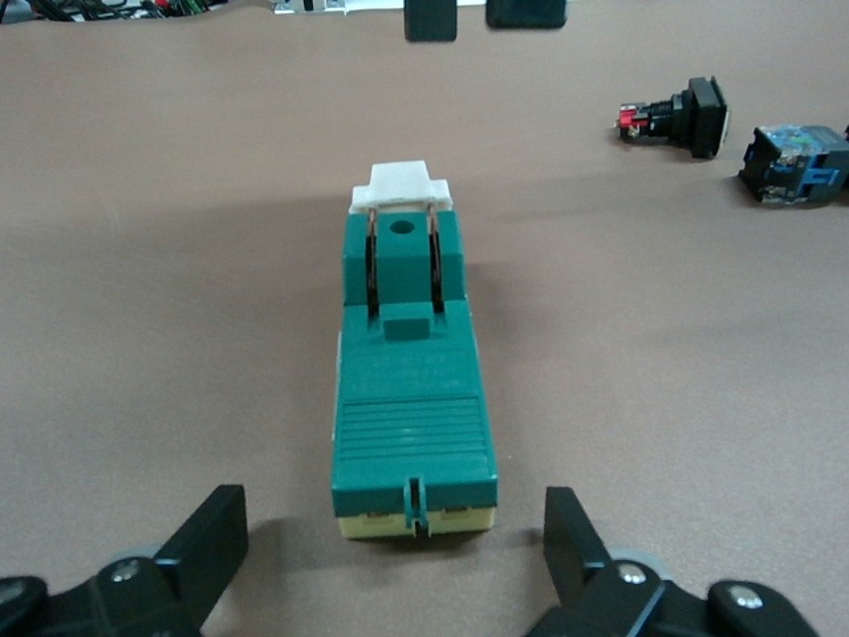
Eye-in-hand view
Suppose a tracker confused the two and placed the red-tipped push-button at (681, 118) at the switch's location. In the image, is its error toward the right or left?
Left.
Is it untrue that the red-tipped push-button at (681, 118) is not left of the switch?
No.
